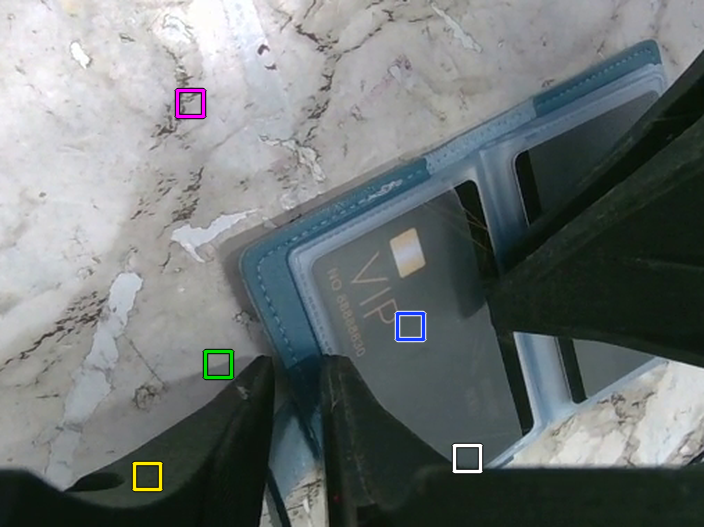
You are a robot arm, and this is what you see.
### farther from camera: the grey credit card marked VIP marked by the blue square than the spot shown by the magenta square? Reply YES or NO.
YES

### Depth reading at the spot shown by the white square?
0.178 m

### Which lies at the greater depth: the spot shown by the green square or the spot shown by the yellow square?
the spot shown by the green square

